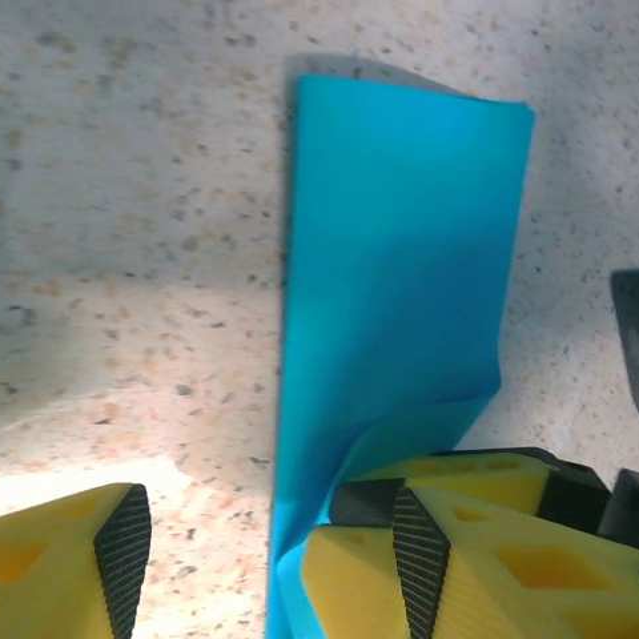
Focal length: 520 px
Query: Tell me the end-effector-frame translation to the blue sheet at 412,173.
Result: right 38 millimetres, up 43 millimetres and forward 80 millimetres
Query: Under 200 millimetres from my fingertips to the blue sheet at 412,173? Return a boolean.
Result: true
